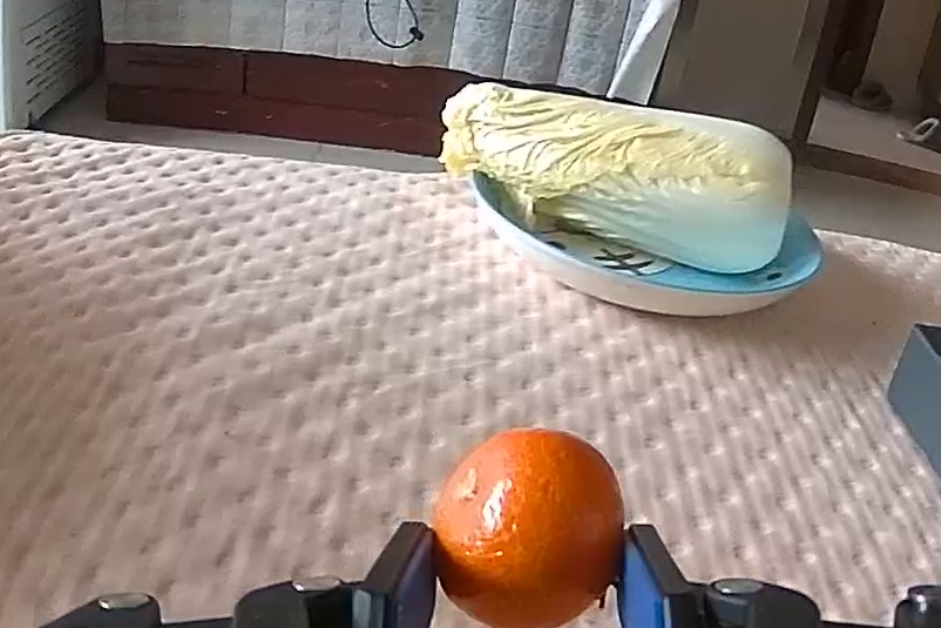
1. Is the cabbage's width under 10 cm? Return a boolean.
true
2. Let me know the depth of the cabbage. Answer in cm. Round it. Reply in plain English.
Its depth is about 45 cm.
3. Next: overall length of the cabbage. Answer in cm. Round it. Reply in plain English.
My estimate is 19 cm.
